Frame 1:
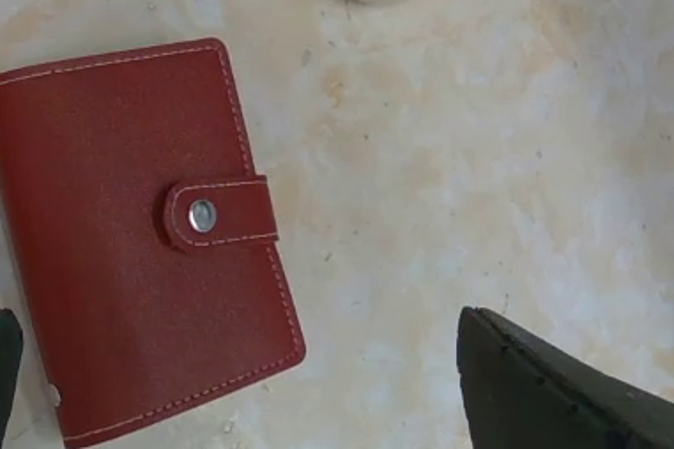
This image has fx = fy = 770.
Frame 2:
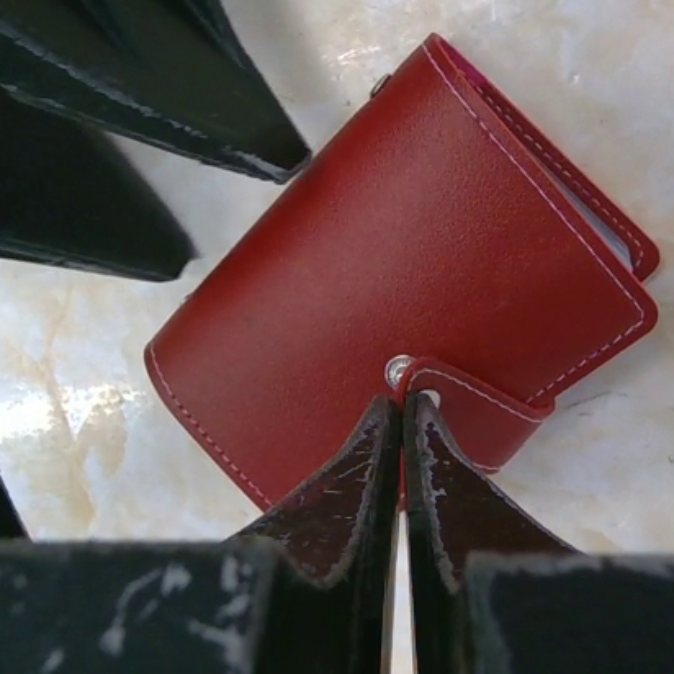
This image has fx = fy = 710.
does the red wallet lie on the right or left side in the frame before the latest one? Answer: left
